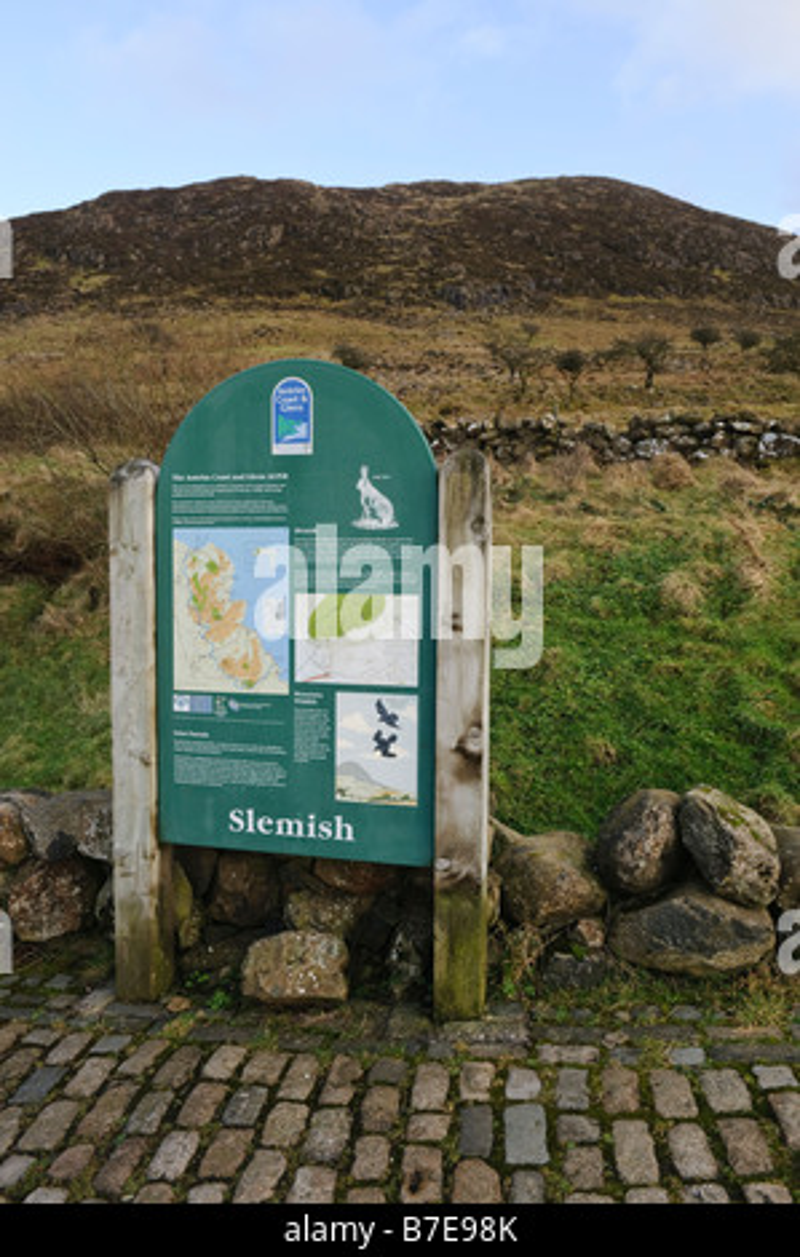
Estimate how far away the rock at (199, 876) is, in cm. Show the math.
Edges: (198, 848), (198, 899)
Actual span ~ 26.6 cm
Span in the image = 899 - 848 = 51 px
Focal length ~ 870 px
Depth = focal length * actual span / span in the image = 870 * 26.6 / 51 = 453.8 cm
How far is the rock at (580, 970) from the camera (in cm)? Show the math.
Edges: (542, 971), (618, 969)
Actual span ~ 34.6 cm
Span in the image = sqrt((618 - 542)**2 + (971 - 969)**2) = 76 px
Depth = focal length * actual span / span in the image = 870 * 34.6 / 76 = 396.1 cm
